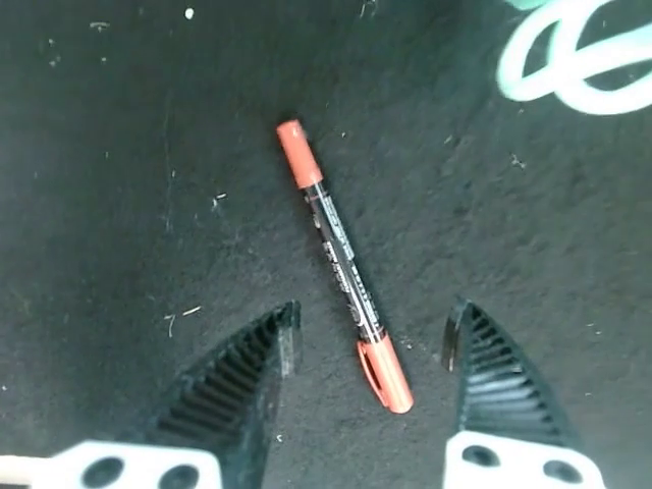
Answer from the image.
Input: Find the distance between the point at (395,54) and the camera. Reply in plain English.
Output: Approximately 0.188 metres.
Input: Give me the range from the camera to the point at (432,159). Reply in plain English.
Output: I'd say 0.201 metres.
Input: How much distance separates the camera from the point at (574,326)? Reply in plain English.
Output: Looks like 0.232 metres.
Input: I want to know how far the point at (131,206) is from the camera. Reply in plain English.
Output: Close to 0.188 metres.
